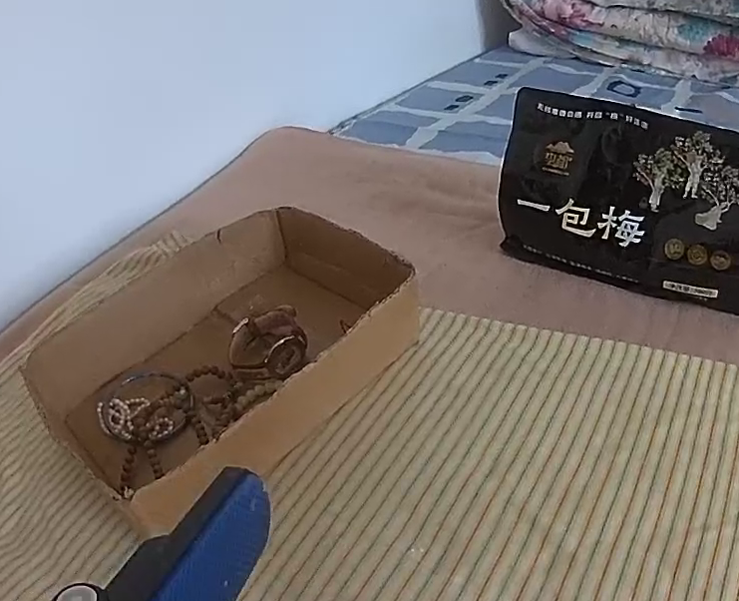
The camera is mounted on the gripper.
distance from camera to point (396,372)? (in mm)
Its depth is about 437mm.
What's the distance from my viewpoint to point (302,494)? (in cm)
Roughly 36.1cm.
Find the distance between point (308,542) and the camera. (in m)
Its depth is about 0.332m.
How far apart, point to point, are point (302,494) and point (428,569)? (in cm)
Close to 9.2cm.
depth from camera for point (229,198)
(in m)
Looks like 0.692m.
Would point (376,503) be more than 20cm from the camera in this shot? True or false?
True.
